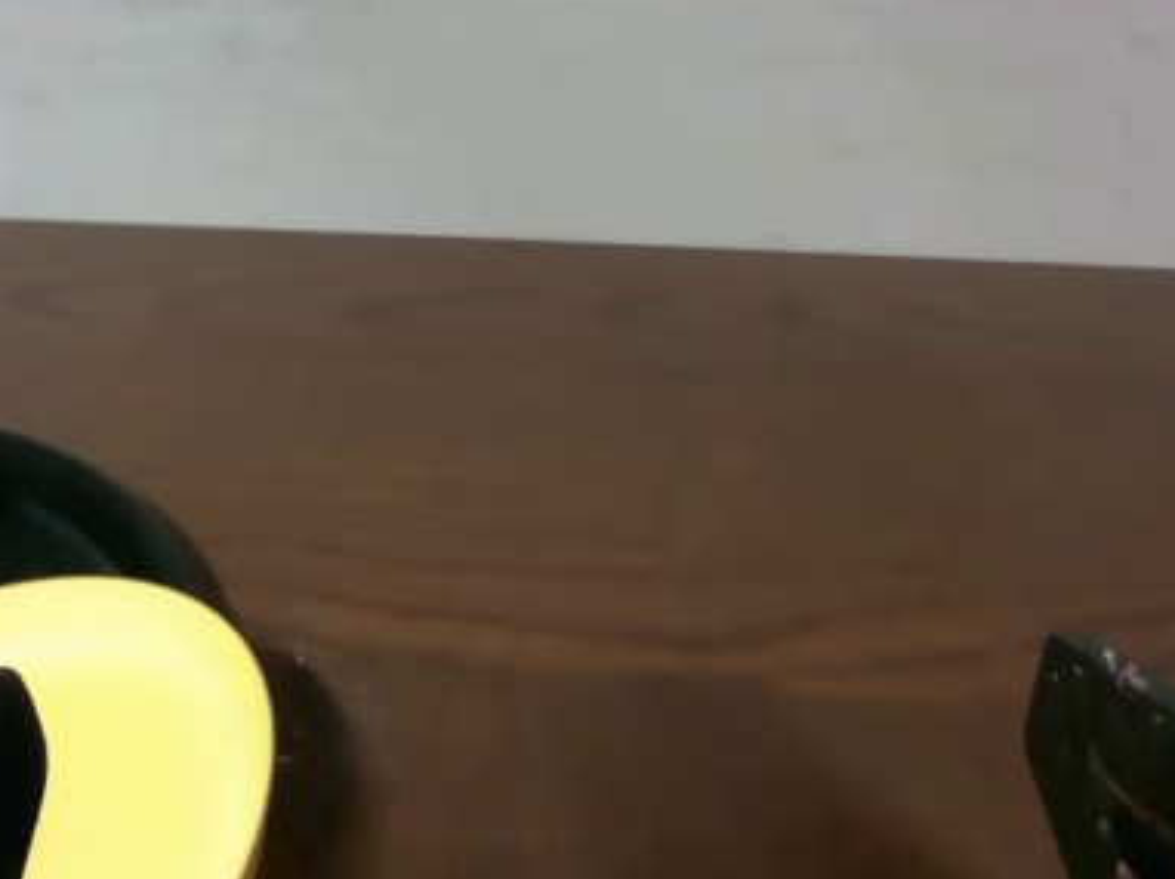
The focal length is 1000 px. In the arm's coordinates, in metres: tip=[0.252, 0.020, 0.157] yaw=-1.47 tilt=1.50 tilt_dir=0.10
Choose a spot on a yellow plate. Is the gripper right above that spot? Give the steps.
Yellow plate: at (118, 698)
Spot straight below the gripper: below the picture
Gap right in the picture ≈ -0.108 m
Gap up in the picture ≈ 0.134 m
Picture right, in the arm's axes = (cos(yaw), sin(yaw)) = (cos(-1.47), sin(-1.47)) = (0.101, -0.995)
Picture up, in the arm's axes = (-sin(yaw), cos(yaw)) = (0.995, 0.101)
Move = gap right × picture right + gap up × picture up = -0.108 × (0.101, -0.995) + 0.134 × (0.995, 0.101) = (0.122, 0.121) m
Goal = tip + move = (0.252, 0.020) + (0.122, 0.121) = (0.374, 0.141) m
Length of the move = √(0.122² + 0.121²) = 0.172 m
Lined up (within 0.02 m)? 0.172 ≥ 0.02, so no
